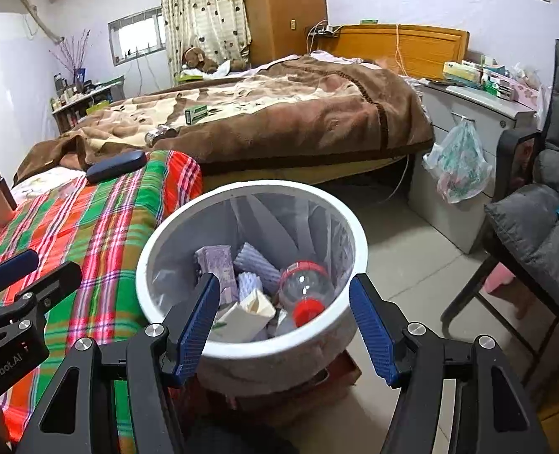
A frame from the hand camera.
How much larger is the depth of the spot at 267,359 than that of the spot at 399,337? 9.6 centimetres.
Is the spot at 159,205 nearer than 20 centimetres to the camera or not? No.
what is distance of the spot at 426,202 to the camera 92.7 centimetres.
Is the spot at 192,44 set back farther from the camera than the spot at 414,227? Yes.
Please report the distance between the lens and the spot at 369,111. 77.8 centimetres.
